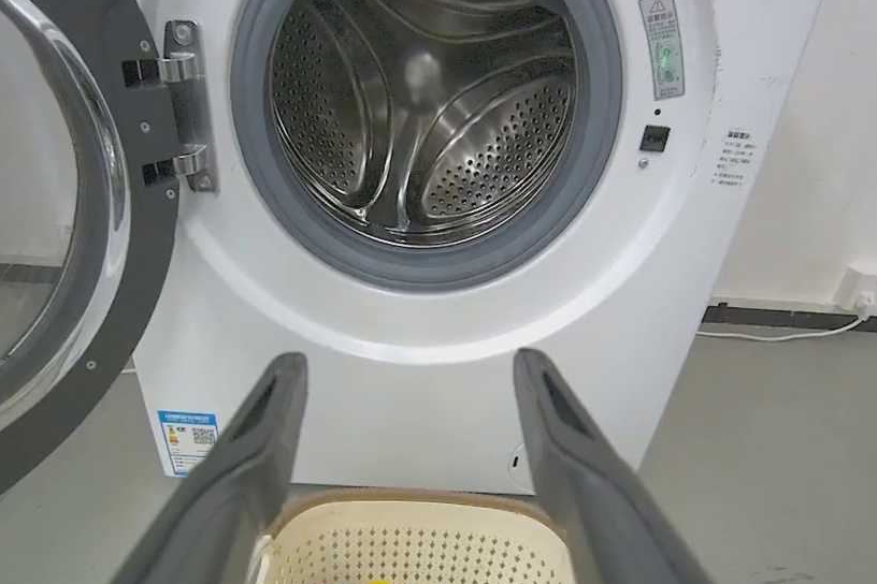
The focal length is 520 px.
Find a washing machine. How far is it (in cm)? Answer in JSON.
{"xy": [373, 170], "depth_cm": 84.3}
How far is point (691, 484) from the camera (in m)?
0.756
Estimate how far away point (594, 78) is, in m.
0.432
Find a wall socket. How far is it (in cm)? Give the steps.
Pixel: (865, 280)
Endpoints: (853, 311), (876, 265)
Size in pixels = √((876 - 853)² + (311 - 265)²) = 51 px
True size ≈ 10.4 cm
Depth = focal length × true size / size in pixels = 520 × 10.4 / 51 = 106.0 cm
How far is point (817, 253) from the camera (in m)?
1.060
